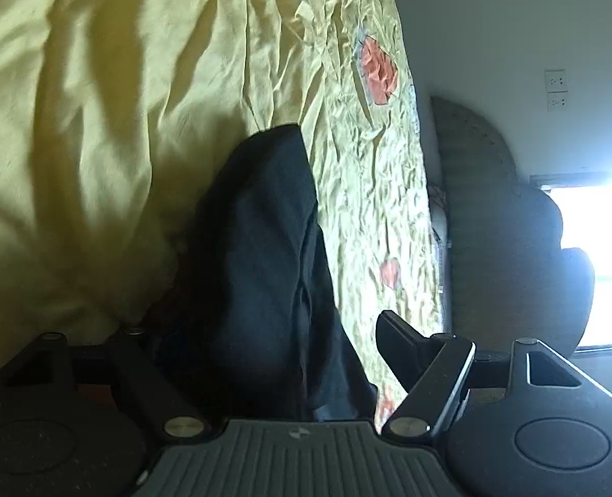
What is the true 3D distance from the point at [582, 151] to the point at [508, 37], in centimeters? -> They're about 56.4cm apart.
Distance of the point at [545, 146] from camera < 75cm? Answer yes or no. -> no
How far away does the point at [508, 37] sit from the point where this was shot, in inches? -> Roughly 44.6in.
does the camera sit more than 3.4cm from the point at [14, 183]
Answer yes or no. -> yes
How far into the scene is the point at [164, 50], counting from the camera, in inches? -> I'd estimate 5.0in.
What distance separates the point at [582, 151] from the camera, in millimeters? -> About 1249mm.
